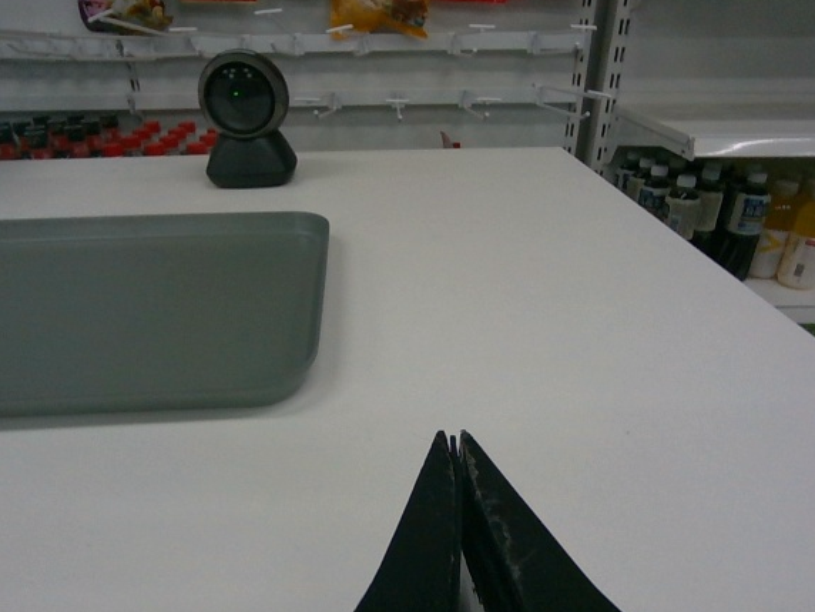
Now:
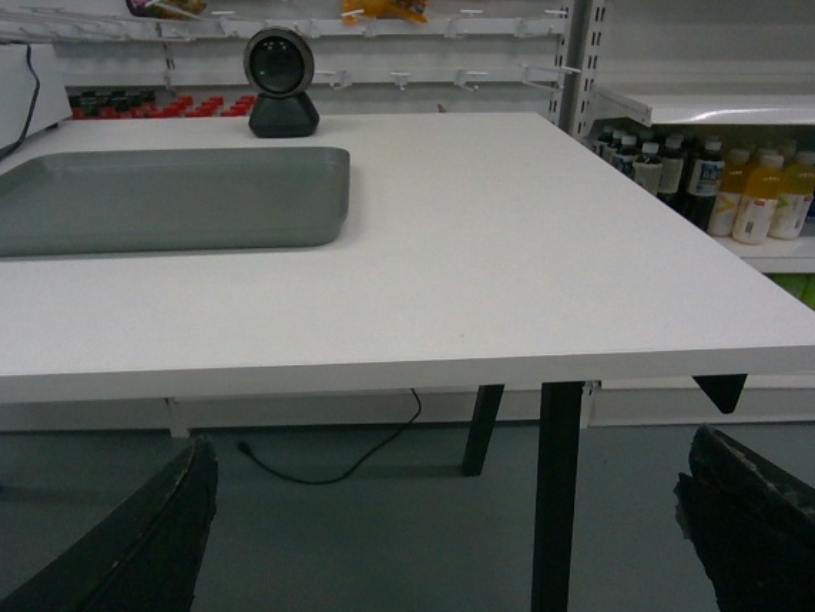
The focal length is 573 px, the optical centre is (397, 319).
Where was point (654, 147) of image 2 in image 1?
[691, 180]
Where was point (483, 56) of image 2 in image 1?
[491, 74]
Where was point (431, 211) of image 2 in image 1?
[444, 323]
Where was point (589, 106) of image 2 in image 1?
[610, 129]
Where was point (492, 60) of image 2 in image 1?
[501, 79]
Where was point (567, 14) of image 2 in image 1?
[588, 28]
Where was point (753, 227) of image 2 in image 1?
[803, 270]
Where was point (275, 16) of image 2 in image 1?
[253, 31]
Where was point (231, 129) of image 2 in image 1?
[189, 174]
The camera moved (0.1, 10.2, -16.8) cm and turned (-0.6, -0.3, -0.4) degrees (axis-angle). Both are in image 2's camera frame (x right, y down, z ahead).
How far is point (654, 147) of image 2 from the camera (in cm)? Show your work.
Same point in image 1: (691, 180)
Lens distortion: small
Corrected for the turn = (691, 180) rotated by (0.6, 0.3, 0.4) degrees = (697, 175)
Disparity in x = 697 - 654 = 43 px
Pixels from centre = 697 - 397 = 300 px
Depth = (focal length * move right - pixels from centre * move ahead) / disparity = (573 * 0.1 - 300 * (-16.8)) / 43 = (57.3 - (-5040)) / 43 = 5097.3 / 43 = 118.5 cm
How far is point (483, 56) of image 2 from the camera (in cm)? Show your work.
Same point in image 1: (491, 74)
Lens distortion: small
Corrected for the turn = (491, 74) rotated by (0.6, 0.3, 0.4) degrees = (496, 67)
Disparity in x = 496 - 483 = 13 px
Pixels from centre = 496 - 397 = 99 px
Depth = (focal length * move right - pixels from centre * move ahead) / disparity = (573 * 0.1 - 99 * (-16.8)) / 13 = (57.3 - (-1663.2)) / 13 = 1720.5 / 13 = 132.3 cm
